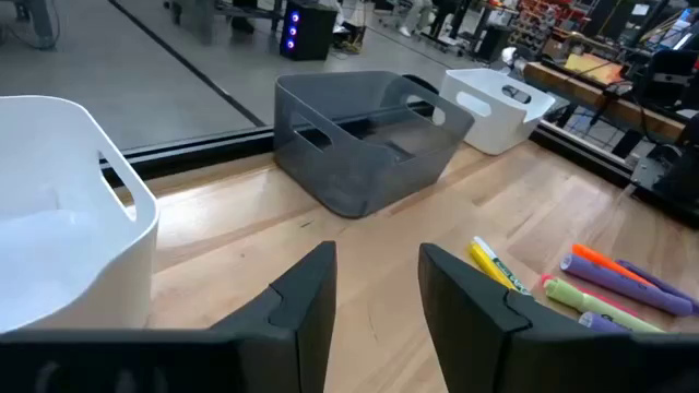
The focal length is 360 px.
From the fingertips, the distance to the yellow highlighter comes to 24.2 cm.
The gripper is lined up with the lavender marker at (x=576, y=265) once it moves 20.6 cm right and 12.1 cm down.
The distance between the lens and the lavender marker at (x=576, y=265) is 33.8 cm.
